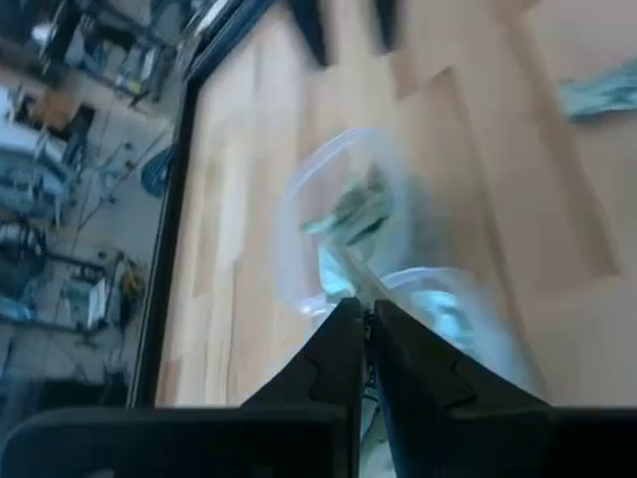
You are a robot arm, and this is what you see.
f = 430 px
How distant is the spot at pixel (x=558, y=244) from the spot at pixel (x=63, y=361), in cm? 373.3 cm
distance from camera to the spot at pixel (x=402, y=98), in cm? 28.2 cm
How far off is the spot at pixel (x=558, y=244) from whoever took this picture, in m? 0.179 m
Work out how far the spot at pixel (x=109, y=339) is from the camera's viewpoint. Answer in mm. 3093 mm
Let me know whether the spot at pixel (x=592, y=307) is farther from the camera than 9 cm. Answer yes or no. Yes
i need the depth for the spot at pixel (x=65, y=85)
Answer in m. 3.854 m
